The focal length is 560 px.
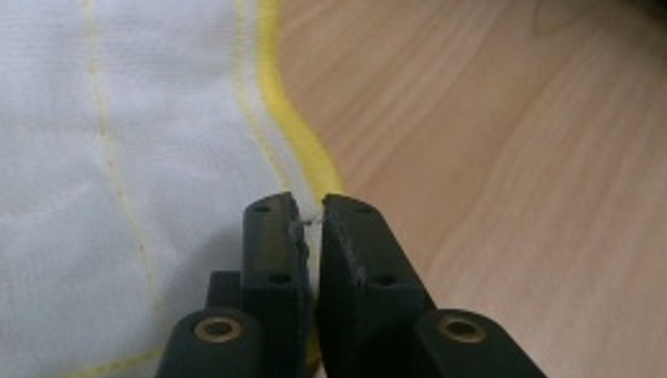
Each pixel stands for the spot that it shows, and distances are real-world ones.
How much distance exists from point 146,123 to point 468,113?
0.277 feet

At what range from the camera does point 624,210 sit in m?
0.153

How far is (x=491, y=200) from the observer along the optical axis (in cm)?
14.1

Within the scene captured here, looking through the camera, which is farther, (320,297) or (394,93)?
(394,93)

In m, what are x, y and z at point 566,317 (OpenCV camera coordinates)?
(0.051, 0.029, 0.129)

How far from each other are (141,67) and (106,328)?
0.223ft

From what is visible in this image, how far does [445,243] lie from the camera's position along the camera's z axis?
13.0cm

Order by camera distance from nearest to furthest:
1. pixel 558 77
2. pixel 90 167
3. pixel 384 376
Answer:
1. pixel 384 376
2. pixel 90 167
3. pixel 558 77

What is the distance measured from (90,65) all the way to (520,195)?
10.8cm

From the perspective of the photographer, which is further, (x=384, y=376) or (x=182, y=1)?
(x=182, y=1)

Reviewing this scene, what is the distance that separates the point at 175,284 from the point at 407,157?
7.1 cm

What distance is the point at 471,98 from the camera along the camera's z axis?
159mm

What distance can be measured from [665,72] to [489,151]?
0.081 meters

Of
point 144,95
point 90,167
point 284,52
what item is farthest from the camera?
point 284,52

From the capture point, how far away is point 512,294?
12.8 cm

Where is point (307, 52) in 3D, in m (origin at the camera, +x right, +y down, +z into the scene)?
(-0.007, -0.036, 0.150)

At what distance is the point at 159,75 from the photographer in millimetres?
130

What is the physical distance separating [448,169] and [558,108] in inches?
1.81

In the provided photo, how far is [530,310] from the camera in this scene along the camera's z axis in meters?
0.127

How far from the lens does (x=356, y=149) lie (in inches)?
5.40

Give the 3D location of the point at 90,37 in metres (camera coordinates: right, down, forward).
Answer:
(-0.057, -0.036, 0.126)

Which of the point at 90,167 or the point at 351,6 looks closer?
the point at 90,167

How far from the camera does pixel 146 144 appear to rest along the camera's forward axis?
0.121 meters
